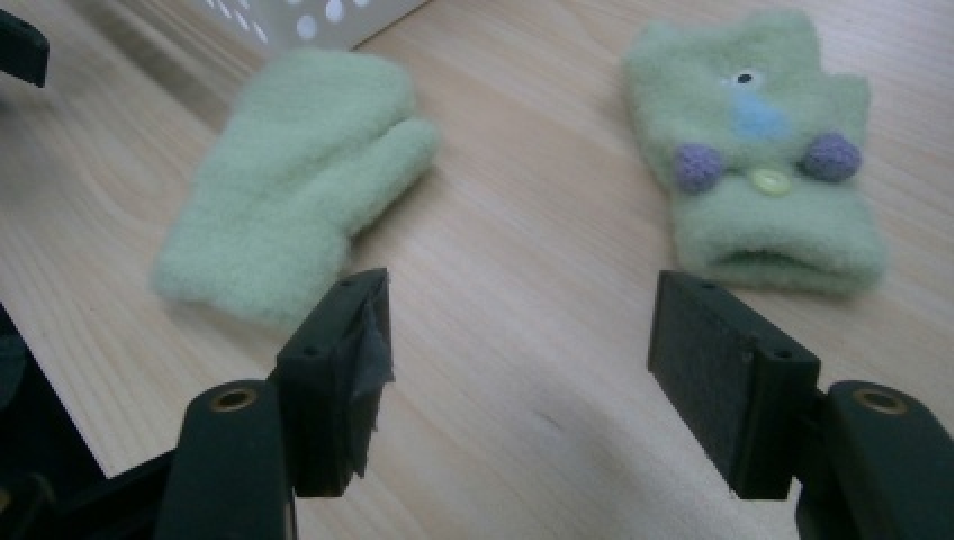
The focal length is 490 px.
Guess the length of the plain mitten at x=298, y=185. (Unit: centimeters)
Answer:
About 10.9 cm.
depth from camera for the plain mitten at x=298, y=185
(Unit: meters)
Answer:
About 0.159 m.
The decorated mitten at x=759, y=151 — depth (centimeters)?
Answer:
About 15.6 cm.
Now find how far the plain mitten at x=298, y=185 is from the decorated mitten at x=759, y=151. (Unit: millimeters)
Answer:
About 149 mm.
